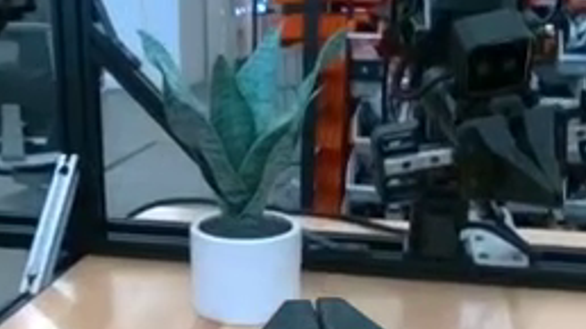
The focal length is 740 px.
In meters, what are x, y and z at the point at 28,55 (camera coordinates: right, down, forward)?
(-1.216, -0.499, 3.312)

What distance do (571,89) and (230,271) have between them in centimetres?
29.1

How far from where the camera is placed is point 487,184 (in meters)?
0.51

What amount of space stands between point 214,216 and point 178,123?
9.1 centimetres

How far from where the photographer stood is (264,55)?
631 millimetres

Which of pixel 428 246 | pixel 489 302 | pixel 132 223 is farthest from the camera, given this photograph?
pixel 132 223

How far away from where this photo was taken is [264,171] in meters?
0.60

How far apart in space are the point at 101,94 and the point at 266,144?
241 millimetres

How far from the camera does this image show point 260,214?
0.62 metres

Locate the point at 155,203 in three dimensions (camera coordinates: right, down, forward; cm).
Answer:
(-17.4, 4.9, 91.6)

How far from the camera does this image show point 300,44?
2646 mm

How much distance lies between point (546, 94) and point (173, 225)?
1.380ft

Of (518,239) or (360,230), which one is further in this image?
(360,230)

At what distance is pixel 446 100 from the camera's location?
0.56 metres

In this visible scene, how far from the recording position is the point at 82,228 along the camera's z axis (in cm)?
75.9

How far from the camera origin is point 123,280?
2.296ft

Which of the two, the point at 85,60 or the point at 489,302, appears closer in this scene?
the point at 489,302

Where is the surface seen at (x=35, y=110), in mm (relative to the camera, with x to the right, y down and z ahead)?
(-1181, -248, 3293)

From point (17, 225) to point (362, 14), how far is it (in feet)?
5.69

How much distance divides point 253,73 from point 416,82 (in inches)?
5.68

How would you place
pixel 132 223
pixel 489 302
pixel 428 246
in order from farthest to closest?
pixel 132 223 > pixel 428 246 > pixel 489 302

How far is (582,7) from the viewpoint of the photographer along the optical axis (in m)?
2.12
